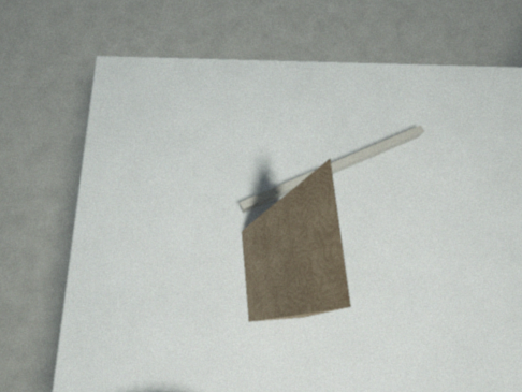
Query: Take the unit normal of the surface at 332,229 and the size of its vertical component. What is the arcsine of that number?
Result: 17 deg
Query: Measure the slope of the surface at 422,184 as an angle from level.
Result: 0 deg
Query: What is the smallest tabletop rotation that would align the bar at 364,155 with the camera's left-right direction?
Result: 25 deg
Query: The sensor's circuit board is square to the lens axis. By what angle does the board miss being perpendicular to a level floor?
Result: 71 deg
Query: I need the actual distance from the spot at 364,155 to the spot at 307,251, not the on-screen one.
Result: 9.0 inches
